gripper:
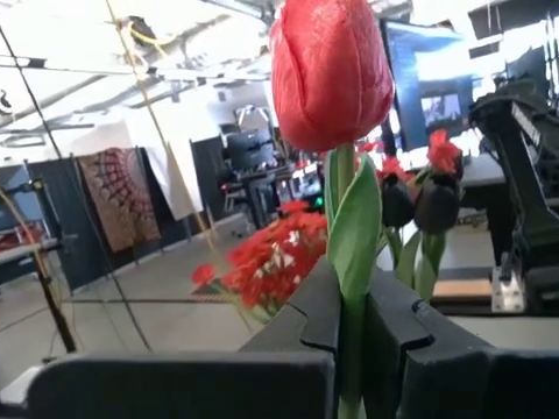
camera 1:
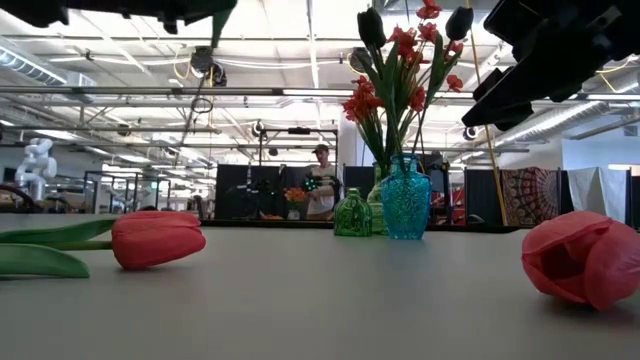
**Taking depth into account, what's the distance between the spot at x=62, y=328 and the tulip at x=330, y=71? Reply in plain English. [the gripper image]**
Estimated: 3261mm.

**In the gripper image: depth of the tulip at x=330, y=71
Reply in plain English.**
I'd estimate 85mm.

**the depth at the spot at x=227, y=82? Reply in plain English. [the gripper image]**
5387mm, roughly.

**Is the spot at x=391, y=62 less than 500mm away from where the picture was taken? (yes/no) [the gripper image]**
no

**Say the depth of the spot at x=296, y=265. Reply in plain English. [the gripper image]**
I'd say 393mm.

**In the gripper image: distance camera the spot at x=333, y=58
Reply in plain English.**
I'd say 85mm.

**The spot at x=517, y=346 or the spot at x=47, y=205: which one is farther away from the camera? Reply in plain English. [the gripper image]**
I think the spot at x=47, y=205.

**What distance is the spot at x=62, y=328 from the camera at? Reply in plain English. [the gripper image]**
Approximately 2810mm.

